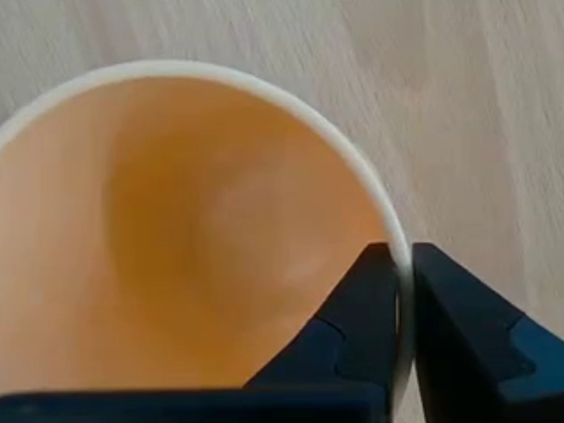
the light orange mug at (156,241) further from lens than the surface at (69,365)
Yep.
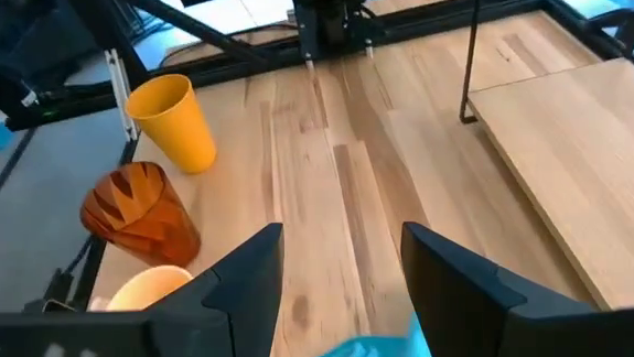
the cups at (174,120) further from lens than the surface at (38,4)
Nope.
